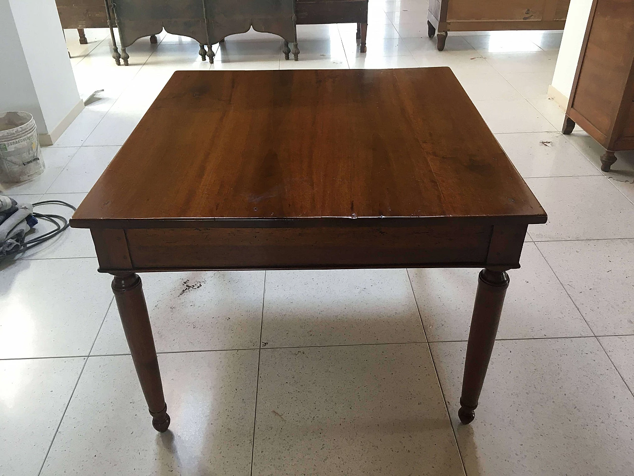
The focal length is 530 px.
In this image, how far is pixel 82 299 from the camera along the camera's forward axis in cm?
179

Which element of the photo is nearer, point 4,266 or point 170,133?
point 170,133

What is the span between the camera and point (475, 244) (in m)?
1.03

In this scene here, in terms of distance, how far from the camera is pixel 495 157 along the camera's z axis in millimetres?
1170

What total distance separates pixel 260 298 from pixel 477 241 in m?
0.93

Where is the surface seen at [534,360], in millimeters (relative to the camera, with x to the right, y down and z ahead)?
(623, 351, 1525)

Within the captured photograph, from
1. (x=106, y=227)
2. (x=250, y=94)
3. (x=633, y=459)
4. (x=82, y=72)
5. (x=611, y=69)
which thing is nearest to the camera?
(x=106, y=227)

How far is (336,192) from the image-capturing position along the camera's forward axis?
1.05 metres

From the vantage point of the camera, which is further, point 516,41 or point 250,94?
point 516,41

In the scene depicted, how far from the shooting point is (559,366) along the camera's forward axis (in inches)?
59.1

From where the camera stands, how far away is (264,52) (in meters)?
4.31

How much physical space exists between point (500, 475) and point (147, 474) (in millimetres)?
821

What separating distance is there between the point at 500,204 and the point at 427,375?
0.66 m

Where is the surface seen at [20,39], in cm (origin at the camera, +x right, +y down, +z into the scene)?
(-142, -95, 255)

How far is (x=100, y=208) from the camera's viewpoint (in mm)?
1009

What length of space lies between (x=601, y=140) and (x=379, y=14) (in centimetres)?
355

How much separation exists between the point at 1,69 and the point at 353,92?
2000 millimetres

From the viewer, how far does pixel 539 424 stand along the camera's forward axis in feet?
4.42

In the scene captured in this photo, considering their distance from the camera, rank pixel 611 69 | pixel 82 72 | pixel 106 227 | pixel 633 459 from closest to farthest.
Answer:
pixel 106 227, pixel 633 459, pixel 611 69, pixel 82 72

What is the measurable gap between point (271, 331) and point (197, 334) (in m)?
0.22

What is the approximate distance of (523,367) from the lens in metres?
1.51

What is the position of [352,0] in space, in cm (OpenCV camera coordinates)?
(27, -180, 404)

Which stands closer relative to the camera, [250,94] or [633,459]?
[633,459]
